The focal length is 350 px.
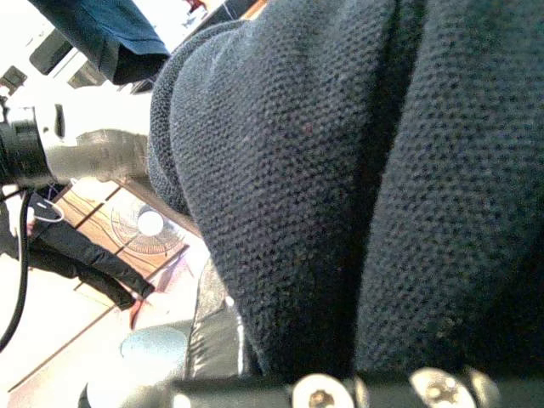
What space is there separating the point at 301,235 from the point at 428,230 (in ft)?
0.067

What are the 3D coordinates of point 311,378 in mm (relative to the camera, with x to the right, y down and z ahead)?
(7, 32, 62)

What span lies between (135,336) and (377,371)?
30.1 centimetres

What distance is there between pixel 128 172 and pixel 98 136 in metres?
0.034

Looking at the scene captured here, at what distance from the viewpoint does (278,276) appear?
5.7 centimetres

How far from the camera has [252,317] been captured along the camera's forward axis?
0.059 m

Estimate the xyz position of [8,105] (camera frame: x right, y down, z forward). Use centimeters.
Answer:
(-18.3, -6.5, 23.7)

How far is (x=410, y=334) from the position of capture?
0.206ft

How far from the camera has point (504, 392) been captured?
0.194 feet

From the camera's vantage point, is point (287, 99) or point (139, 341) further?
point (139, 341)

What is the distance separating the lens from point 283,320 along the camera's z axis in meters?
0.059

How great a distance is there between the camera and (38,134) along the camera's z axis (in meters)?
0.227

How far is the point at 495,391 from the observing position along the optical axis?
5.9 centimetres

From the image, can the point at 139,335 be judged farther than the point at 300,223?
Yes

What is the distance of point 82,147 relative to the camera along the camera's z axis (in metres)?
0.233
